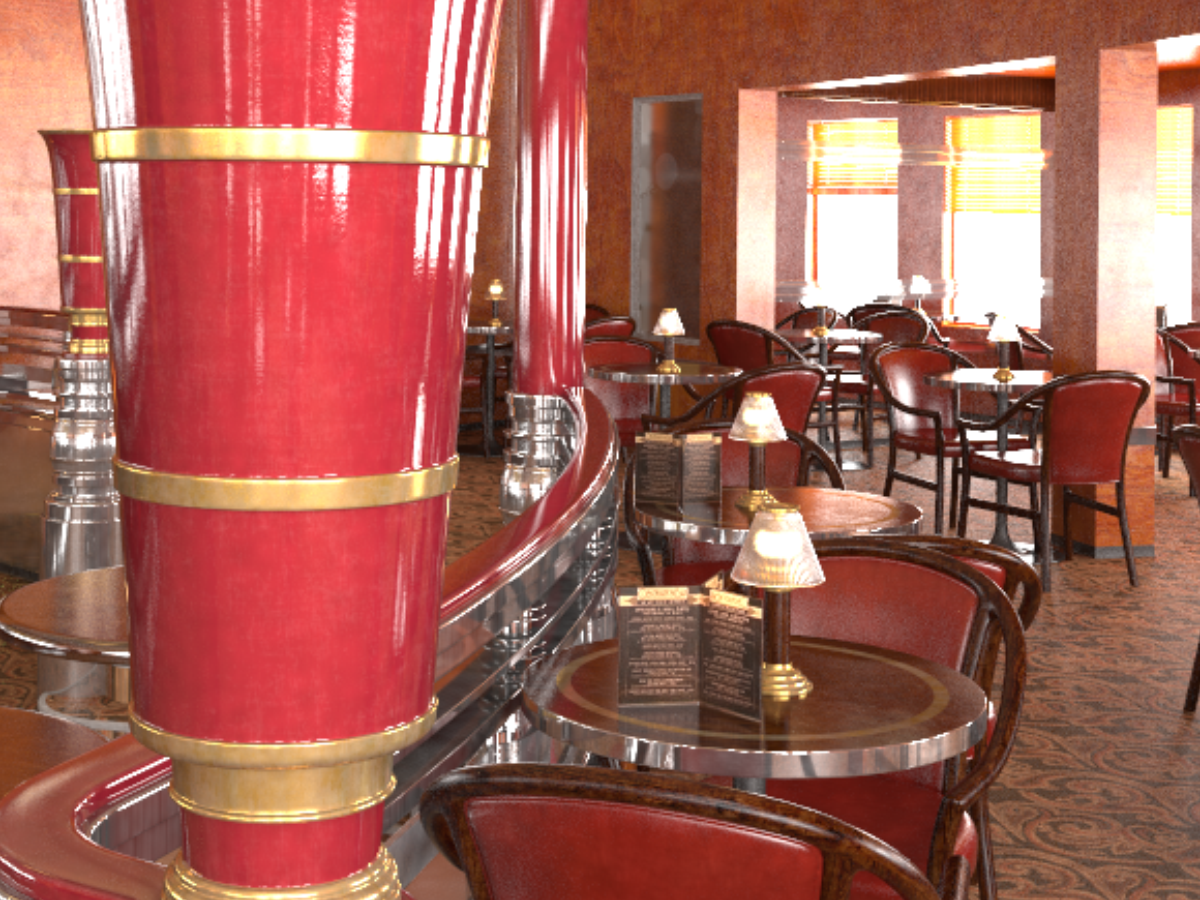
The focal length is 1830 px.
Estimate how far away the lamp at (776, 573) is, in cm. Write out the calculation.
Edge pixels: (760, 496), (811, 690)
Real size: about 27.8 cm
Size in the image = sqrt((811 - 760)^2 + (690 - 496)^2) = 201 px
Depth = focal length * real size / size in the image = 1830 * 27.8 / 201 = 253.1 cm
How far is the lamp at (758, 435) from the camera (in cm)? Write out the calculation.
Edge pixels: (750, 392), (766, 503)
Real size: about 25.1 cm
Size in the image = sqrt((766 - 750)^2 + (503 - 392)^2) = 112 px
Depth = focal length * real size / size in the image = 1830 * 25.1 / 112 = 410.1 cm
